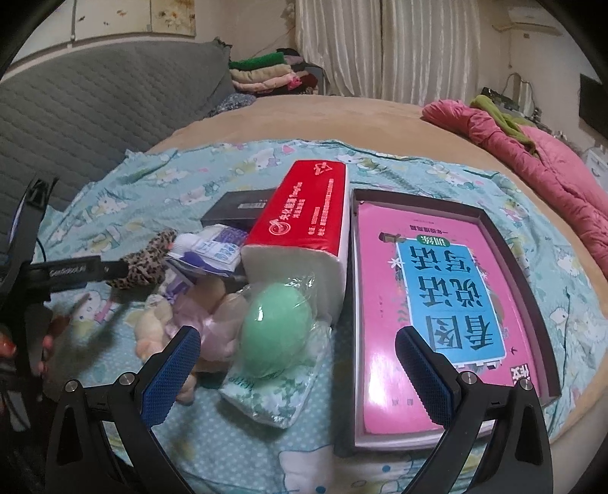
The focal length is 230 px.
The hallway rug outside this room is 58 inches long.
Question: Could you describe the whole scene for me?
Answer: A gripper with dark blue pads reaches over a bed covered with a light blue patterned cloth. On the cloth are a red and white package, a green rounded item in clear plastic, some soft toys, and a pink book with Chinese writing in a shallow box. Behind them are a grey padded headboard, a pink quilt, folded fabrics and pale curtains.

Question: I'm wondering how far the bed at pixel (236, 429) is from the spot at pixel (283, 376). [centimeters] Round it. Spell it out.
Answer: six centimetres

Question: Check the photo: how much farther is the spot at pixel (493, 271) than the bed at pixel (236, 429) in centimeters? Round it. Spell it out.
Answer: nine centimetres

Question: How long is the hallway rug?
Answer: 58 inches

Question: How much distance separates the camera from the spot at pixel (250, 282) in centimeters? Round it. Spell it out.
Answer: eighteen centimetres

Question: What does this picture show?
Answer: It shows a gripper above a bed with packages, soft toys and a boxed pink book laid out on a patterned cloth.

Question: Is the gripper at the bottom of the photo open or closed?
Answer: It is open.

